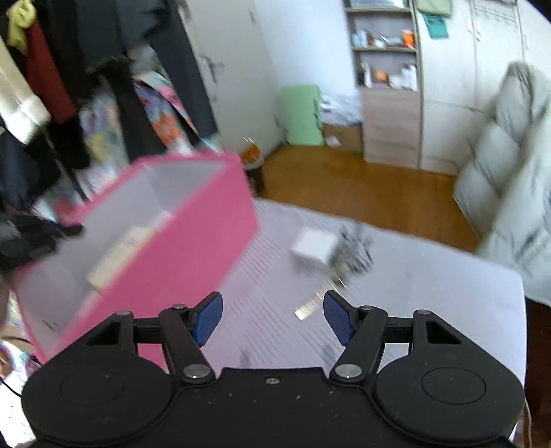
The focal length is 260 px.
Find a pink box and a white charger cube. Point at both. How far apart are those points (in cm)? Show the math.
Pink box: at (198, 203), depth ≈ 23.0 cm
White charger cube: at (314, 246), depth ≈ 27.1 cm
Difference in the image plane ≈ 12.0 cm
Depth difference = 27.1 − 23.0 = 4.1 cm
Total distance = √(difference in the image plane² + depth difference²) = √(12.0² + 4.1²) = 12.7 cm
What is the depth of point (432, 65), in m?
1.11
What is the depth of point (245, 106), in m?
1.86
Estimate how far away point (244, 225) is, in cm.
30.8
